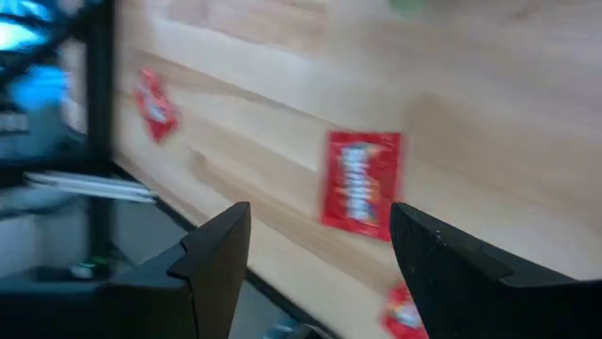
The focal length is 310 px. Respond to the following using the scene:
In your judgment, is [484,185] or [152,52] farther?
[152,52]

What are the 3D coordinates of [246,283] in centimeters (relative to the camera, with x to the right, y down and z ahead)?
(-6.1, 13.4, 35.1)

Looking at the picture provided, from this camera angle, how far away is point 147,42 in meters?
0.39

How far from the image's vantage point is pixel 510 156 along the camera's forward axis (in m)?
0.18

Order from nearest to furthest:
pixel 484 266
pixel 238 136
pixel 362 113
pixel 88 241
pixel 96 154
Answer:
pixel 484 266, pixel 362 113, pixel 238 136, pixel 96 154, pixel 88 241

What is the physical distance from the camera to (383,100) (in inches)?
8.86

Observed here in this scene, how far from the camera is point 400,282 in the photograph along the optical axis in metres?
0.24

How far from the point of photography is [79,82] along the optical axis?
50.2 cm

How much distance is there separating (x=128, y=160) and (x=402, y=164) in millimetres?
418

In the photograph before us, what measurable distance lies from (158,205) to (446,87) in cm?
39.9

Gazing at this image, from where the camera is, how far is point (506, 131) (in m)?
0.18

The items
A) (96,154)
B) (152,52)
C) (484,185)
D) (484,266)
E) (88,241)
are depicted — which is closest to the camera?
(484,266)

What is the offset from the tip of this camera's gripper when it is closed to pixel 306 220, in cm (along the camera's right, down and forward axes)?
(-0.4, 3.1, 17.7)

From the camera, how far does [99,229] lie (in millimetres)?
547

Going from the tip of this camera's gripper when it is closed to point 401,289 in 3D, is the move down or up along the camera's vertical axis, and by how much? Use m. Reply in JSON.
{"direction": "down", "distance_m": 0.075}

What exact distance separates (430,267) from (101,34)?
0.50 m

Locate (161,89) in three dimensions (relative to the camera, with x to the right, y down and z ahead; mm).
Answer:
(-175, -98, 386)

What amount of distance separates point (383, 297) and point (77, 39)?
47.2cm

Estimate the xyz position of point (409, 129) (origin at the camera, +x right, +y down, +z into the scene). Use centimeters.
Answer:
(7.8, -2.7, 21.7)

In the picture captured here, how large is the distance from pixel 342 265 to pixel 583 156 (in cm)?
18.2

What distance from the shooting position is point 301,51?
258 mm

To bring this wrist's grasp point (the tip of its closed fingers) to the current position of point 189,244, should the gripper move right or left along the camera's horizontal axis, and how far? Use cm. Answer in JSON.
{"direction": "left", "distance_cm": 3.7}

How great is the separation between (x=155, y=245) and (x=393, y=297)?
1.238ft

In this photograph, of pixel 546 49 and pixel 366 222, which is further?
pixel 366 222

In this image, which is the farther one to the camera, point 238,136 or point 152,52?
point 152,52

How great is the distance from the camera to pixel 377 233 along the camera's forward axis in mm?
242

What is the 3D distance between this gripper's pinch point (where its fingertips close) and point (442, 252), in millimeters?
43
